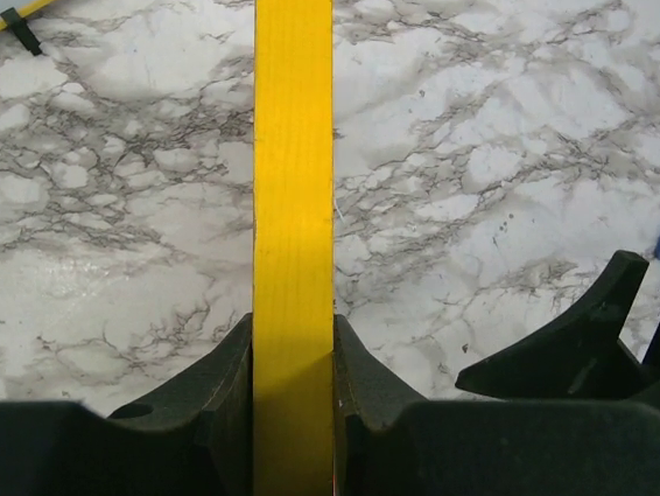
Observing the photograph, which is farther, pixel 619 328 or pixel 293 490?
pixel 619 328

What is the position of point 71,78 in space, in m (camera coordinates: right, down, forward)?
(-0.235, -0.154, 0.412)

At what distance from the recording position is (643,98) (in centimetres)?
57.5

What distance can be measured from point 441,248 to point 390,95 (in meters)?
0.170

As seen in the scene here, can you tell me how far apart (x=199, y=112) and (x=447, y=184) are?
265 mm

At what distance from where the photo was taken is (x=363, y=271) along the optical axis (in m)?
0.465

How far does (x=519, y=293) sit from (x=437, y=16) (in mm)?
318

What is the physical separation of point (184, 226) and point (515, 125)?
380 millimetres

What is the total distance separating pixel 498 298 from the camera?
502mm

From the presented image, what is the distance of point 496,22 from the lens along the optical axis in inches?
20.92

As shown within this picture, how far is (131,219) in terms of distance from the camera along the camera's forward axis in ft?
1.358

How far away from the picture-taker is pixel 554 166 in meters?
0.535

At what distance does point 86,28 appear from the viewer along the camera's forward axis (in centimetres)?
41.9

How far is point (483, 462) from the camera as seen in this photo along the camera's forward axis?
32 millimetres

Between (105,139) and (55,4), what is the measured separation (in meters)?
0.131

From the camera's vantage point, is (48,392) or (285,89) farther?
(48,392)

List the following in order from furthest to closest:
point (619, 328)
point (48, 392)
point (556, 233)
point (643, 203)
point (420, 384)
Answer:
1. point (643, 203)
2. point (556, 233)
3. point (420, 384)
4. point (48, 392)
5. point (619, 328)

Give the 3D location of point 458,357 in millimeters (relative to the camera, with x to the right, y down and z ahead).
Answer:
(136, 116, 483)

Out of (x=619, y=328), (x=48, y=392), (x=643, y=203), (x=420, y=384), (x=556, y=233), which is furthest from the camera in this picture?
(x=643, y=203)

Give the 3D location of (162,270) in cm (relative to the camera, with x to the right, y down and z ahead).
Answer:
(-15.5, 2.1, 41.7)

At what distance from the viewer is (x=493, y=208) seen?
50.9cm

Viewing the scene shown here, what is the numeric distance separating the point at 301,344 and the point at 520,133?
1.619 feet

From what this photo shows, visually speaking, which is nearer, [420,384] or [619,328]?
[619,328]
